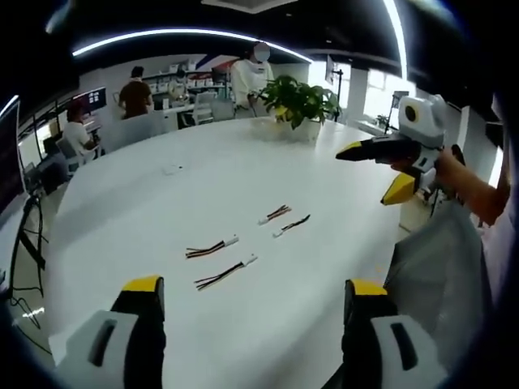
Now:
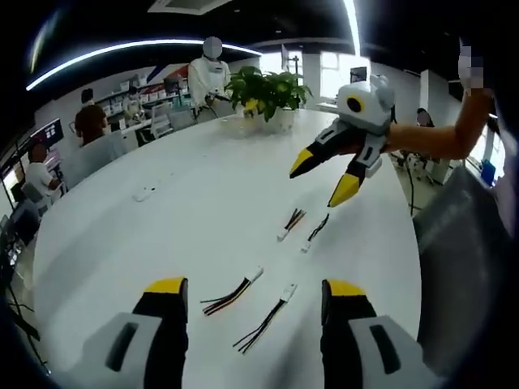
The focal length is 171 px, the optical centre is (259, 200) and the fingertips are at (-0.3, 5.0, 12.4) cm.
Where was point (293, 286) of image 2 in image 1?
[254, 256]
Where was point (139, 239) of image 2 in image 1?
[158, 202]
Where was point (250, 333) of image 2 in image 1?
[208, 278]
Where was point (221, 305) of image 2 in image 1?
[199, 254]
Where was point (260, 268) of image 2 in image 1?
[236, 237]
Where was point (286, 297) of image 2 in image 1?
[245, 262]
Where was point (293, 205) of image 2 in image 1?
[284, 201]
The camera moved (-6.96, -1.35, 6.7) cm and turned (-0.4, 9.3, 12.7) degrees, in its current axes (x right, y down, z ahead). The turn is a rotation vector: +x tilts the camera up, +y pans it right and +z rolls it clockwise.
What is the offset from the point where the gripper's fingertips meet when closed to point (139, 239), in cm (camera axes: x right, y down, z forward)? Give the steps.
Match in image 1: (158, 202)
Lens distortion: too large to triangulate
Depth by eye: about 24.3 cm
Right of the camera: about -21.1 cm
Down from the camera: about 6.9 cm
From the fingertips = (right, down, depth) - fingertips = (-21.1, 6.9, 24.3) - (-0.3, 5.0, 12.4) = (-20.8, 1.9, 11.9) cm
Would the fingertips close on that exact spot? no
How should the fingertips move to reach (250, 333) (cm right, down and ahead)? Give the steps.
Match in image 1: (208, 278)
Lens distortion: large, but it mostly cancels out here
Corrected for the turn = (208, 278) rotated by (0.4, -9.3, -12.7) degrees = (196, 294)
Shift in x = 196 - 250 = -54 px
Pixels from centre = 196 - 259 = -63 px
Depth = (focal length * move right - pixels from centre * move ahead) / shift = (171 * (-6.96) - (-63) * 6.7) / (-54) = (-1190.16 - (-422.1)) / (-54) = -768.06 / (-54) = 14.2 cm
Right of the camera: about -0.9 cm
Down from the camera: about 14.2 cm
From the fingertips = (right, down, depth) - fingertips = (-0.9, 14.2, 14.2) - (-0.3, 5.0, 12.4) = (-0.6, 9.2, 1.8) cm
Would the fingertips close on that exact spot? no
